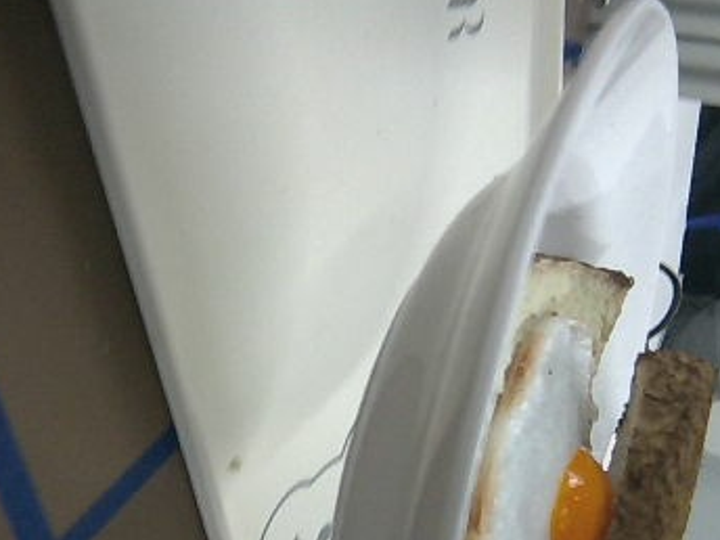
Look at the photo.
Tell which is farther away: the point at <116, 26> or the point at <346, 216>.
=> The point at <346, 216>
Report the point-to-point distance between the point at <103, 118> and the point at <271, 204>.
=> Around 0.082 m
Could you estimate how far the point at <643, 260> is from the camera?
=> Around 0.267 m
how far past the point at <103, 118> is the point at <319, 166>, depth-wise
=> Around 0.092 m
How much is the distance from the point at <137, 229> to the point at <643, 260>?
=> Around 0.134 m
